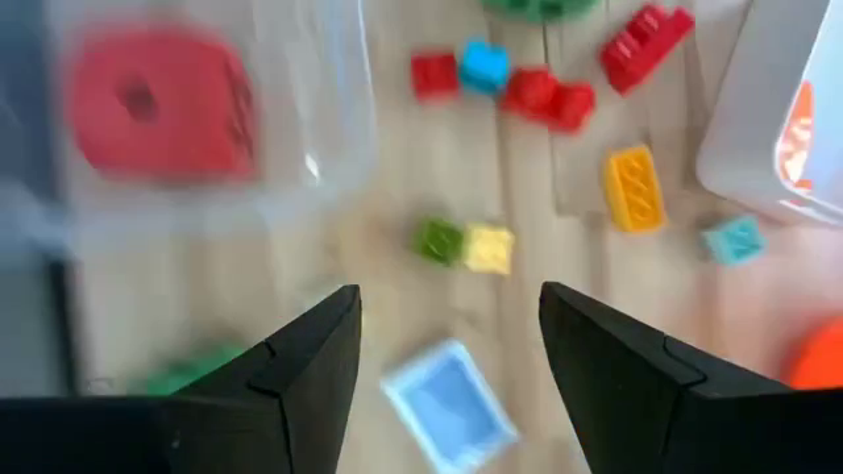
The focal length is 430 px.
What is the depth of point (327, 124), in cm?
32.3
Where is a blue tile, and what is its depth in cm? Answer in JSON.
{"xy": [449, 403], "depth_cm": 32.4}
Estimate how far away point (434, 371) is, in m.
0.32
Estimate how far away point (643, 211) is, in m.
0.33
